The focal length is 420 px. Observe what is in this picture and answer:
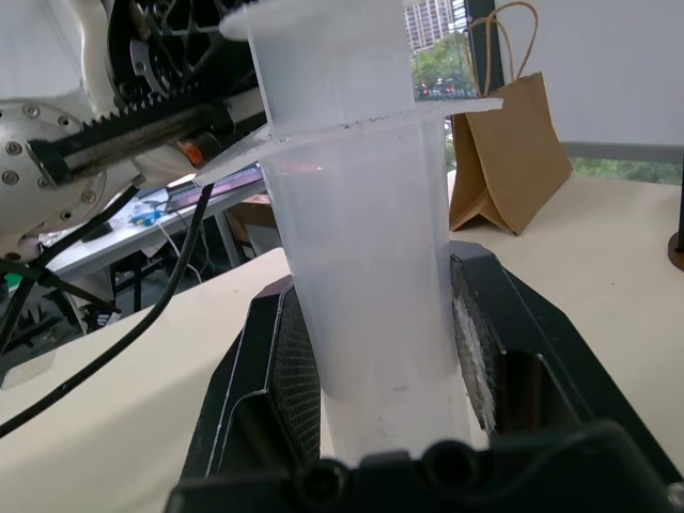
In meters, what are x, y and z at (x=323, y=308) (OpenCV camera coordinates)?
(-0.003, 0.010, 0.084)

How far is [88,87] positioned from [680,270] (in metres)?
0.46

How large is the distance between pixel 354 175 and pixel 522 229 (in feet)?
1.58

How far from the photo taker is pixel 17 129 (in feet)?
0.55

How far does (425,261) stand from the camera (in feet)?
0.27

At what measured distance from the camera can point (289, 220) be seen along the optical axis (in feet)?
0.27

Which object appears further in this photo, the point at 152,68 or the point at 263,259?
the point at 263,259

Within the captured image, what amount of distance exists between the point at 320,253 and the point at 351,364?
25mm

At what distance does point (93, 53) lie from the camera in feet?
0.40

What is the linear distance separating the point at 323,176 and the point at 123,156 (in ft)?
0.20

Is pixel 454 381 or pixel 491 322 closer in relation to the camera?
pixel 491 322

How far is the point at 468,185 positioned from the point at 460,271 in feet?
1.42

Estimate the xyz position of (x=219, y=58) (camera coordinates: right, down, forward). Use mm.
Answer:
(-29, -49, 103)

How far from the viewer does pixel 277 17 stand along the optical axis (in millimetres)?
72

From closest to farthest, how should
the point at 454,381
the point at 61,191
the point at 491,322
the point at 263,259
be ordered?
the point at 491,322, the point at 454,381, the point at 61,191, the point at 263,259

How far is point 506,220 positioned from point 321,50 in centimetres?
45.3

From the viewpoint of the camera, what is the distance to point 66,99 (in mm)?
176

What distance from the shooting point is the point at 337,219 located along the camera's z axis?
77 millimetres

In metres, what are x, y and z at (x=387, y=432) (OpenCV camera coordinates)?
(0.011, 0.039, 0.092)

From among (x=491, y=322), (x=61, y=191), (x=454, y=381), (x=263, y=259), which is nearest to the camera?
(x=491, y=322)

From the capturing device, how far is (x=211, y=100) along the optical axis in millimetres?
109

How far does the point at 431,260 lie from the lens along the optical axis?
0.08 m

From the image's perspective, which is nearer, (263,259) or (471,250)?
(471,250)
